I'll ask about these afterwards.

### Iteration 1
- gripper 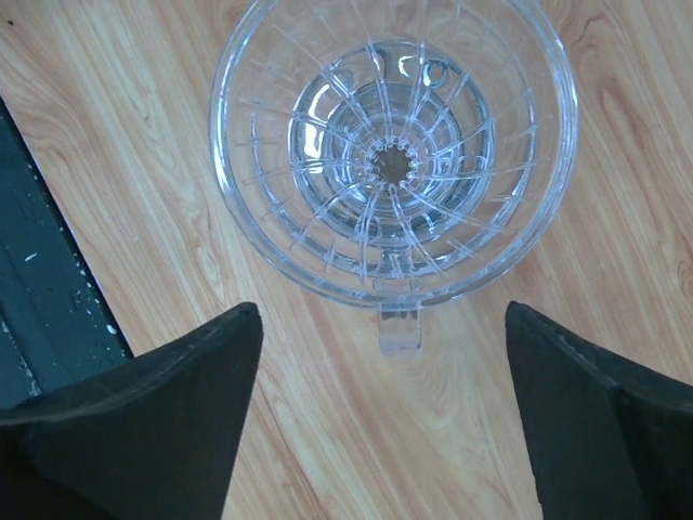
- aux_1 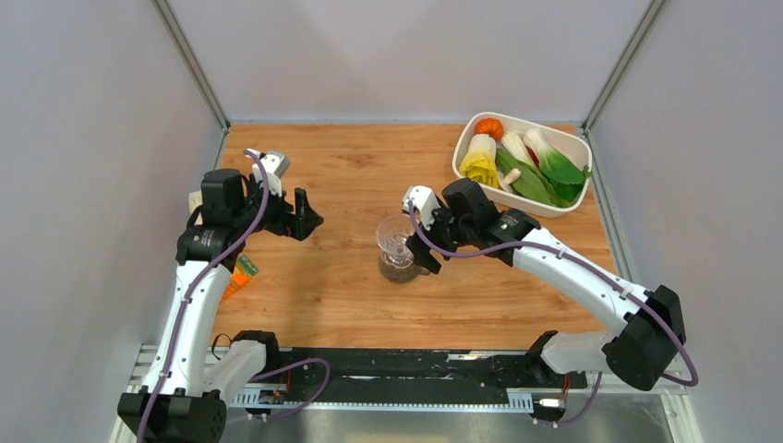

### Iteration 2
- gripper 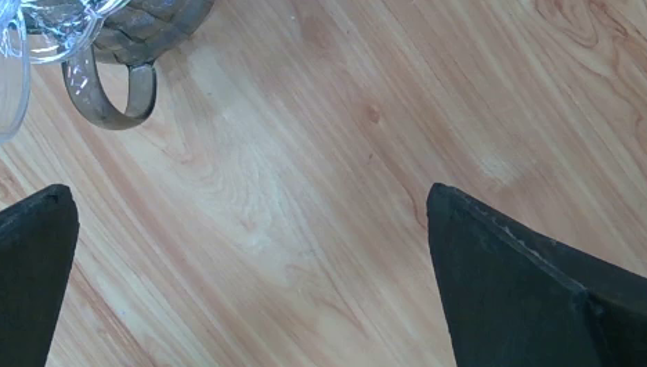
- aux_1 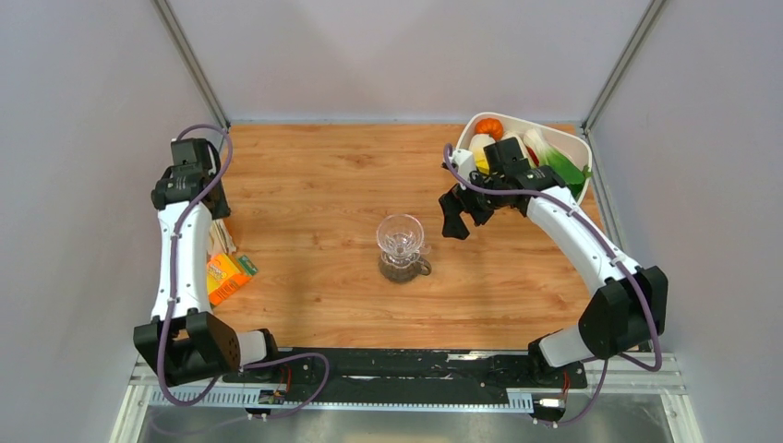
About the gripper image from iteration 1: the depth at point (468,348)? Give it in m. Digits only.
0.304

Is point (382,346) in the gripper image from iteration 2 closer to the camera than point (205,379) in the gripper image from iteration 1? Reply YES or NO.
NO

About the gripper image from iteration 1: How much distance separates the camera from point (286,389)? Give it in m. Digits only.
0.318

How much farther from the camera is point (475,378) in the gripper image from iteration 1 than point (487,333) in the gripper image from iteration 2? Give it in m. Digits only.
0.189

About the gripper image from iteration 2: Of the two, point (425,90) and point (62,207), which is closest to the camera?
point (62,207)

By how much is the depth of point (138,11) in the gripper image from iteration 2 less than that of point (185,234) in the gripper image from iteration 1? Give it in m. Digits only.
0.075

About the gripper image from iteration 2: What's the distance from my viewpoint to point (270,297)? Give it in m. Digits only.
0.336

